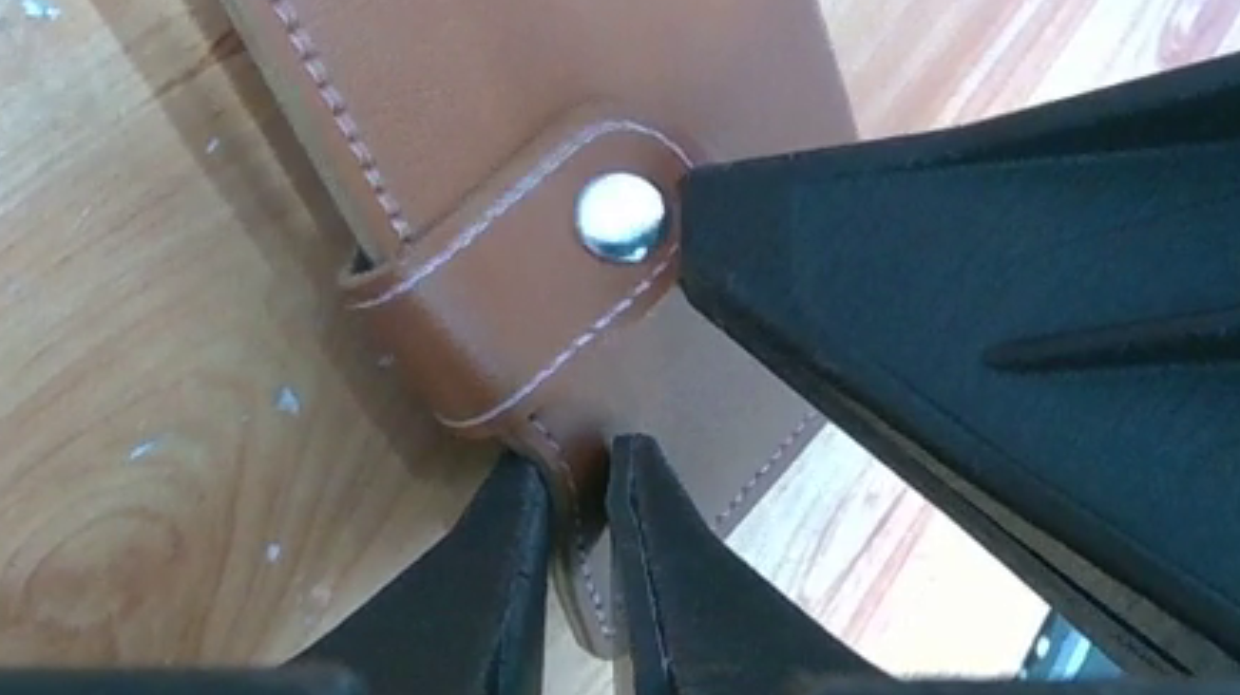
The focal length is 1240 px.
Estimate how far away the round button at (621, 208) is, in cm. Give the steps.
True size: about 1.0 cm
Opposite edges: (621, 172), (621, 263)
Apparent size = 263 - 172 = 91 px
Distance from the camera = focal length * true size / apparent size = 1240 * 1.0 / 91 = 13.6 cm
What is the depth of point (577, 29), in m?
0.138
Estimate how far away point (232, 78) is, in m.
0.124
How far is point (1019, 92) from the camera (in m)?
0.246
